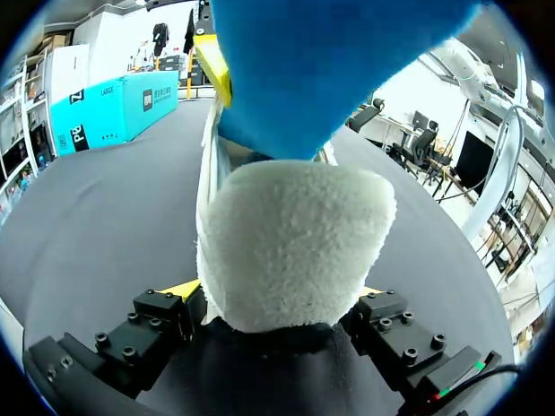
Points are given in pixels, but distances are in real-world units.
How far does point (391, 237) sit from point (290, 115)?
Best guess: 0.201 metres.
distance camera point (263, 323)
Around 0.062 metres.
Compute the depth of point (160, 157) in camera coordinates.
Estimated at 0.259 metres.
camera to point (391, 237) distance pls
Depth: 0.201 metres.
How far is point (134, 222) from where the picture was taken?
0.151 metres or so.
